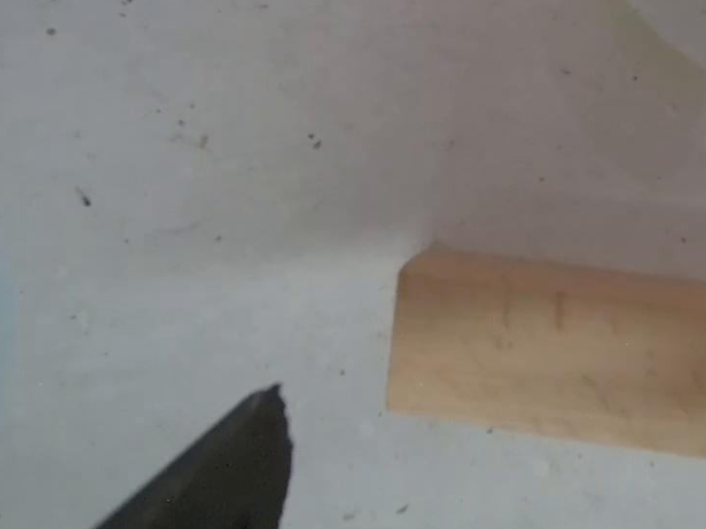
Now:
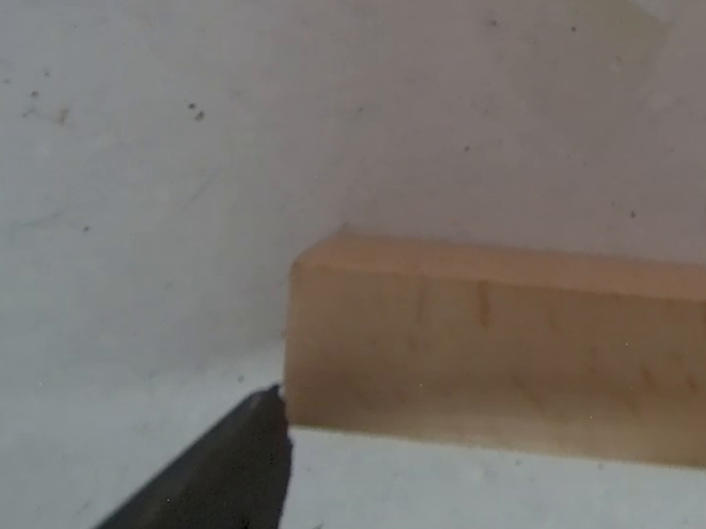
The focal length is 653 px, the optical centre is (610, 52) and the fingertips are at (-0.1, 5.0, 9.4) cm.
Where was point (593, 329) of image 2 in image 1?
[651, 336]
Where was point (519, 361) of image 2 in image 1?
[588, 362]
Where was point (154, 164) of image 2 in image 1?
[277, 185]
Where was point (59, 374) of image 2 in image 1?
[189, 362]
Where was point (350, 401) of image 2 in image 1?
[444, 391]
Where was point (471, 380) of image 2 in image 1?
[546, 377]
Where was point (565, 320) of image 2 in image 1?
[628, 327]
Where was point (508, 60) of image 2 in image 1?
[578, 104]
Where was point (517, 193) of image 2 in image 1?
[584, 218]
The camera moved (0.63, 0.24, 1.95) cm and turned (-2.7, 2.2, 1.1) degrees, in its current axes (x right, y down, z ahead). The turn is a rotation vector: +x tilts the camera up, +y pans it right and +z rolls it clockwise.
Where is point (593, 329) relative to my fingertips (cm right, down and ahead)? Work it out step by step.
Same point in image 1: (651, 336)
Lens distortion: small
With the camera's turn undone = (651, 336) rotated by (2.7, -2.2, -1.1) degrees = (630, 299)
Shift in x = 630 − 593 = 37 px
Pixels from centre = 630 − 610 = 20 px
Depth = (focal length × move right − pixels from centre × move ahead) ÷ shift = (653 × 0.63 − 20 × 1.95) ÷ 37 = (411.39 − 39) ÷ 37 = 372.39 ÷ 37 = 10.1 cm
Right of the camera ≈ -0.3 cm
Down from the camera ≈ 4.0 cm
Offset = (right, down, depth) − fingertips = (-0.3, 4.0, 10.1) − (-0.1, 5.0, 9.4) = (-0.2, -1.0, 0.7) cm
Between the fingers? maybe
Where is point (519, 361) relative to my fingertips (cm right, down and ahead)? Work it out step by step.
Same point in image 1: (588, 362)
Lens distortion: small
With the camera's turn undone = (588, 362) rotated by (2.7, -2.2, -1.1) degrees = (569, 326)
Shift in x = 569 − 519 = 50 px
Pixels from centre = 569 − 610 = -41 px
Depth = (focal length × move right − pixels from centre × move ahead) ÷ shift = (653 × 0.63 − (-41) × 1.95) ÷ 50 = (411.39 − (-79.95)) ÷ 50 = 491.34 ÷ 50 = 9.8 cm
Right of the camera ≈ -1.4 cm
Down from the camera ≈ 4.3 cm
Offset = (right, down, depth) − fingertips = (-1.4, 4.3, 9.8) − (-0.1, 5.0, 9.4) = (-1.3, -0.7, 0.4) cm
Between the fingers? maybe
